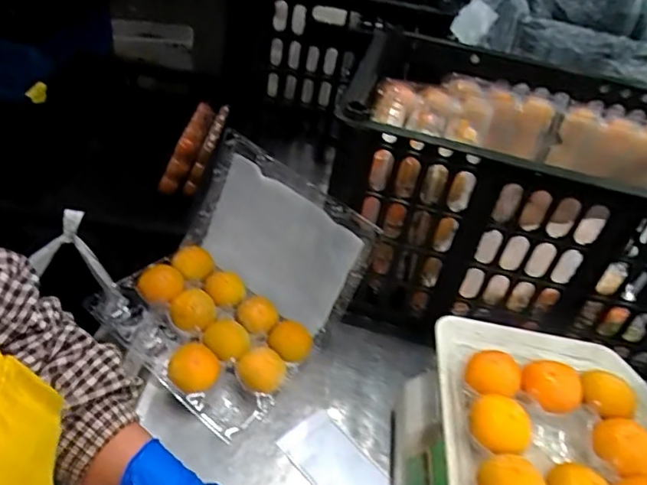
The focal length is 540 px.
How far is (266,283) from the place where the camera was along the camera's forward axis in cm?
66.4

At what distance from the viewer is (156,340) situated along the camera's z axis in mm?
606

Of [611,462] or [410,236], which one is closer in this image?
[611,462]

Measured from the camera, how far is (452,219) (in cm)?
59.8

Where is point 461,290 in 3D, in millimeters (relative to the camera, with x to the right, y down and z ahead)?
(171, 59, 673)

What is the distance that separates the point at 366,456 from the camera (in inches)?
22.56

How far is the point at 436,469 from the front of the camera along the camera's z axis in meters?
0.502

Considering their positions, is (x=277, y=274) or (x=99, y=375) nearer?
(x=99, y=375)

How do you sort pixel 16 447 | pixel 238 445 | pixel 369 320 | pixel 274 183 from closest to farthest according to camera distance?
pixel 16 447, pixel 238 445, pixel 274 183, pixel 369 320

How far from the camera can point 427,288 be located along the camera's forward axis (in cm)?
68.1

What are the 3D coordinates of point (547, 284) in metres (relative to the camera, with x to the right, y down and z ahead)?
(0.257, 0.049, 0.621)

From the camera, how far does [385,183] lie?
630 mm

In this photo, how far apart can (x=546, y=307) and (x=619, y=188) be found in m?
0.186

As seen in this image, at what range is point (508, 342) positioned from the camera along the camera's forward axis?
0.571 meters

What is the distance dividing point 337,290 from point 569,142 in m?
0.443

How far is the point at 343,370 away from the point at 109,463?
1.071ft

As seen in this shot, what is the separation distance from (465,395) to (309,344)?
205 mm

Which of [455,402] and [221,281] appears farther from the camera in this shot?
[221,281]

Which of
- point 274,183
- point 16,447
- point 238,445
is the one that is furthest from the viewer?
point 274,183

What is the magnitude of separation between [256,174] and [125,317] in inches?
8.73

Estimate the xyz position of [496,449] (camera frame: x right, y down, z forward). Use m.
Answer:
(0.139, 0.166, 0.435)

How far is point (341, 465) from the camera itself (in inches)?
22.01

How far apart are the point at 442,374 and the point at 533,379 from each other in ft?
0.264
